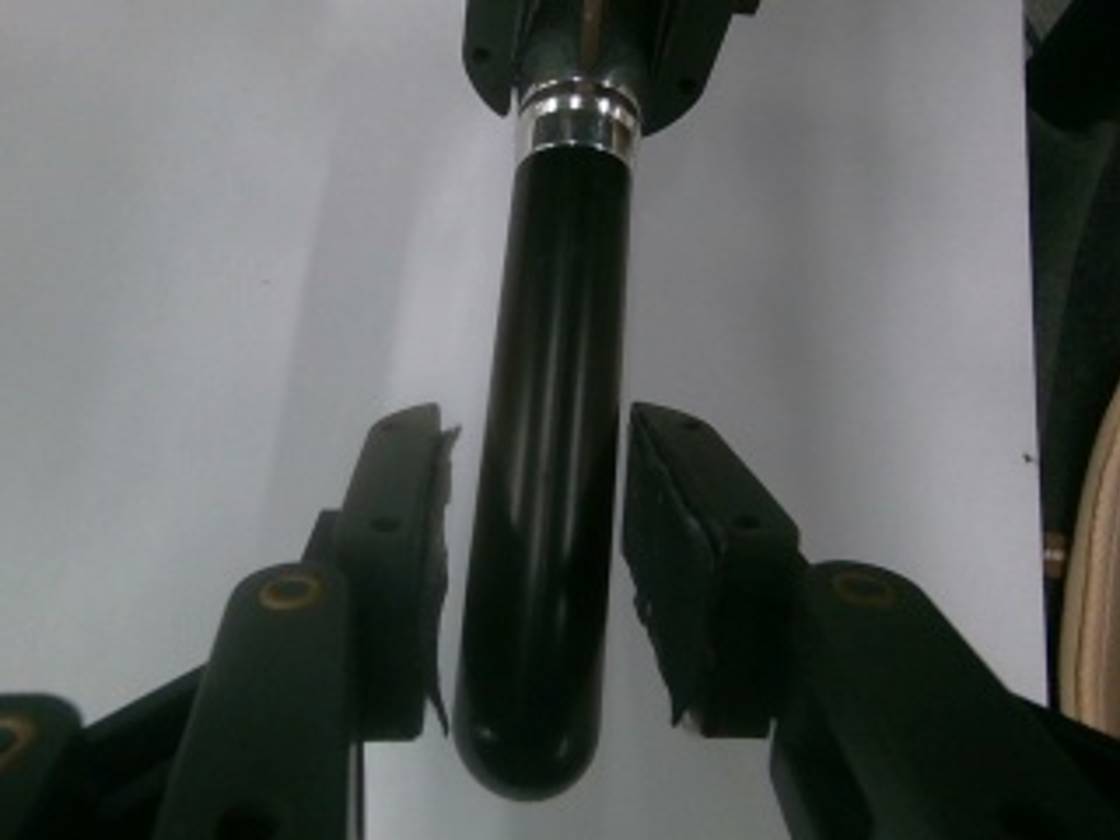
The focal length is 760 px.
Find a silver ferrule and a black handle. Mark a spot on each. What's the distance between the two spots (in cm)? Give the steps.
Silver ferrule: at (579, 113), depth ≈ 8.9 cm
Black handle: at (540, 533), depth ≈ 8.1 cm
Gap across the image ≈ 4.8 cm
Depth gap = 8.9 − 8.1 = 0.8 cm
Distance = √(gap across the image² + depth gap²) = √(4.8² + 0.8²) = 4.9 cm
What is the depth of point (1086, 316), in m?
0.23
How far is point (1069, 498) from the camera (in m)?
0.23
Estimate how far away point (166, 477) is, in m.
0.15
